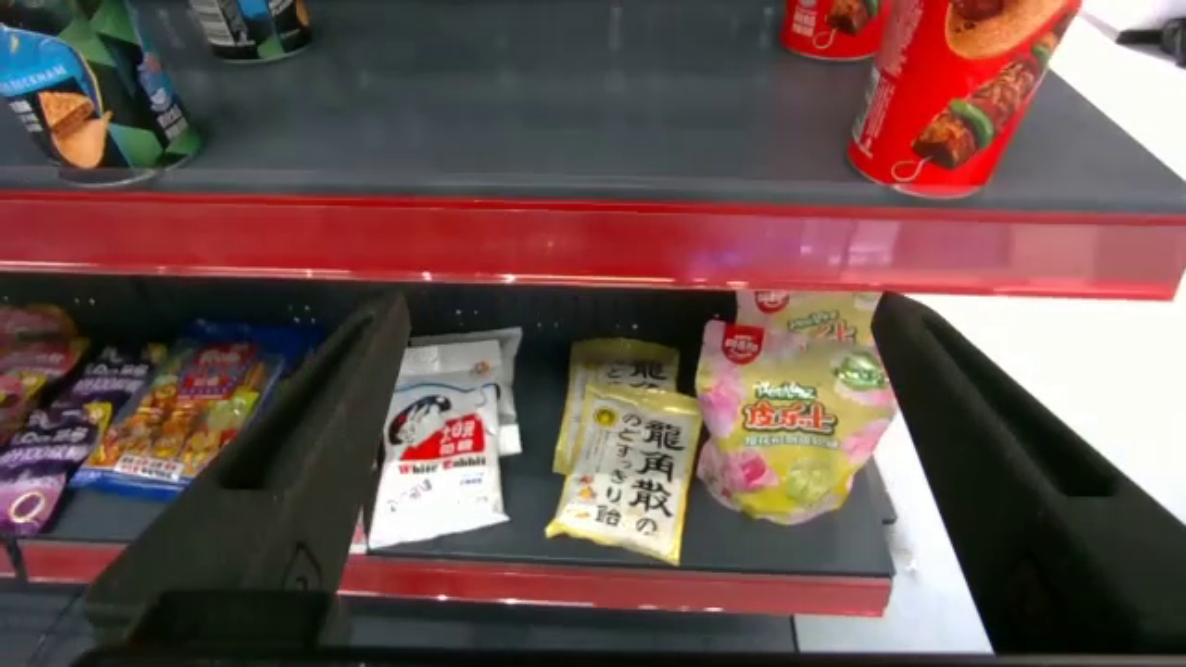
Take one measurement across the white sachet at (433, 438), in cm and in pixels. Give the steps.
Physical size ≈ 21.2 cm
Endpoints: (429, 346), (439, 536)
Apparent size = √((439 − 429)² + (536 − 346)²) = 190 px
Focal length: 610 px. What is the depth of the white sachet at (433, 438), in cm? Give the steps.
Distance = focal length × physical size ÷ apparent size = 610 × 21.2 ÷ 190 = 68.1 cm
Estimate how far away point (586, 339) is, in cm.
78.8
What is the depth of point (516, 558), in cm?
58.6
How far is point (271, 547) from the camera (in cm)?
7.1
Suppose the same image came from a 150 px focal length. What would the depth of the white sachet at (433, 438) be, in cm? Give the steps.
Distance = focal length × physical size ÷ apparent size = 150 × 21.2 ÷ 190 = 16.7 cm
